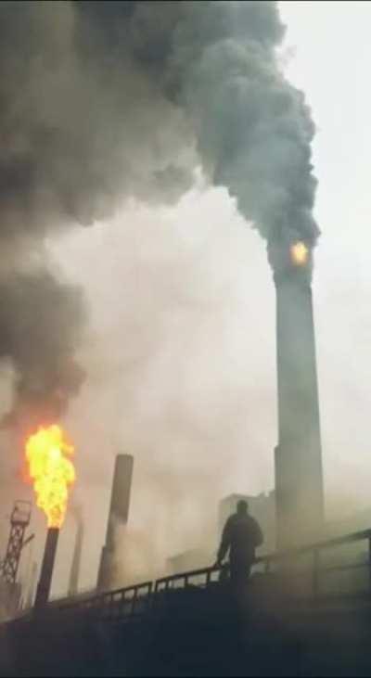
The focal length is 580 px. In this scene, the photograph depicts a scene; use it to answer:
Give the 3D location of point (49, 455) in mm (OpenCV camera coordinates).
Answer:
(-4807, 4135, 20531)

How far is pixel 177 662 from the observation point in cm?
660

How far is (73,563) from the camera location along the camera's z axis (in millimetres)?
44000

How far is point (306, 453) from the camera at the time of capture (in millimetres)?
16078

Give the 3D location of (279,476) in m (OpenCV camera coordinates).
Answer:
(2.66, 3.87, 16.38)

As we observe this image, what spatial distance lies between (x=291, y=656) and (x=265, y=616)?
2.70 feet

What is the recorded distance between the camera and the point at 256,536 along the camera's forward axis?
862 centimetres

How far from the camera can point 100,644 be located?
8.54 metres

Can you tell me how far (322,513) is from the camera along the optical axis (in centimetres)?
1573

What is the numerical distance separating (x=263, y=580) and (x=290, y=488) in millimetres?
8260

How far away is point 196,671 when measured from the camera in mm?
6074

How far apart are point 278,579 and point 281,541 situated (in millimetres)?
8759

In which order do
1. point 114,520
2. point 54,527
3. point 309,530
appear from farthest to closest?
point 114,520, point 54,527, point 309,530

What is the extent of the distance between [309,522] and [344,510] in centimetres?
2290

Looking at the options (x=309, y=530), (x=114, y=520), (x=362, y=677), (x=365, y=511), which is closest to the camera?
(x=362, y=677)

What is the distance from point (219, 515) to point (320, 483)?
35110 mm

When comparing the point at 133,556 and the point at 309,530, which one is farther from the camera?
the point at 133,556

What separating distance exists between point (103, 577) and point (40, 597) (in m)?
17.1

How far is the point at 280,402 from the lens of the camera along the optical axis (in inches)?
671

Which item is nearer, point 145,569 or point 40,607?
point 40,607

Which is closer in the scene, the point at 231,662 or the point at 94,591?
the point at 231,662

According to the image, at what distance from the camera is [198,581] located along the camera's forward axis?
3694 cm

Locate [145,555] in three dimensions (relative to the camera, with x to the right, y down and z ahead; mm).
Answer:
(-2590, 13872, 37250)
